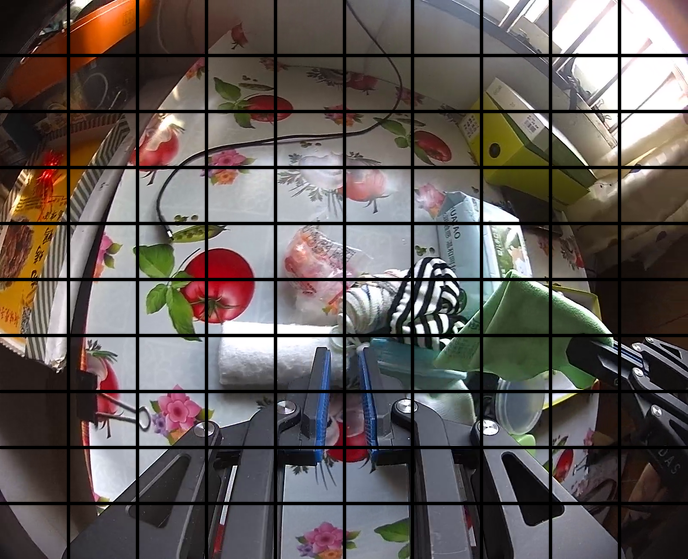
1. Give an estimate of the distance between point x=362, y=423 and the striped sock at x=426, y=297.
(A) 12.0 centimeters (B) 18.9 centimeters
A
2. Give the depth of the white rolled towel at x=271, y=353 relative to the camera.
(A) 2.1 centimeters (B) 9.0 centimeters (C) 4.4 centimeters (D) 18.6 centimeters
D
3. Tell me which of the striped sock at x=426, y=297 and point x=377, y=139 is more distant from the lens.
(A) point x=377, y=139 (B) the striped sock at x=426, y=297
A
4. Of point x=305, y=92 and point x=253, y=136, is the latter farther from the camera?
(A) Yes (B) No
B
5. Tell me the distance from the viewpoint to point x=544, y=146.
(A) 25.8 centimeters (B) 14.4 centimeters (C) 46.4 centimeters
A
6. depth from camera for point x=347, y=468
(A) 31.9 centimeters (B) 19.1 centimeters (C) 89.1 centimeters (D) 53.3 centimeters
B
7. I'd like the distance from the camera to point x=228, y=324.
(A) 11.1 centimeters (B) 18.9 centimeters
B
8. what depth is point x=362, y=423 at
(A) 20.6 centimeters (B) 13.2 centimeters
A
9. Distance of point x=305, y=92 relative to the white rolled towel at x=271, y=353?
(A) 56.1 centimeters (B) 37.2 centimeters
B
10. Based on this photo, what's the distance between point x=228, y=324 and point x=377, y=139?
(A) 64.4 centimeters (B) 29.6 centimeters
B
